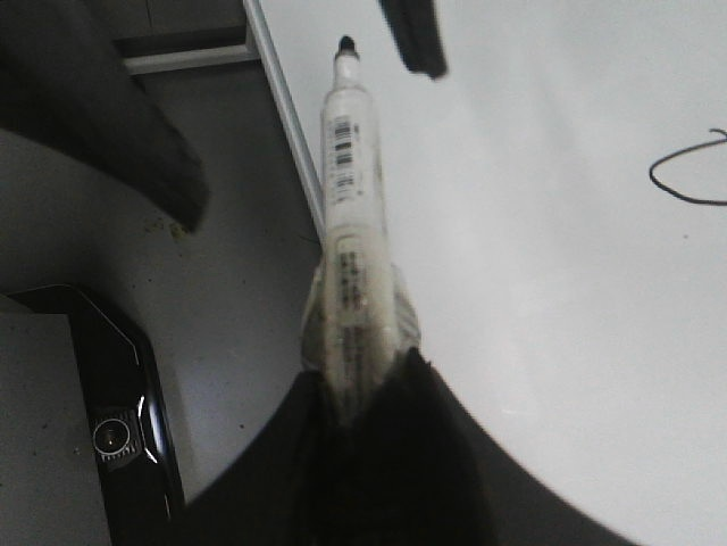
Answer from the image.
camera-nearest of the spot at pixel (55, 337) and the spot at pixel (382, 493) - The spot at pixel (382, 493)
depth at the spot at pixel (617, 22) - 29.9cm
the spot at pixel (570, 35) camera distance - 31.5cm
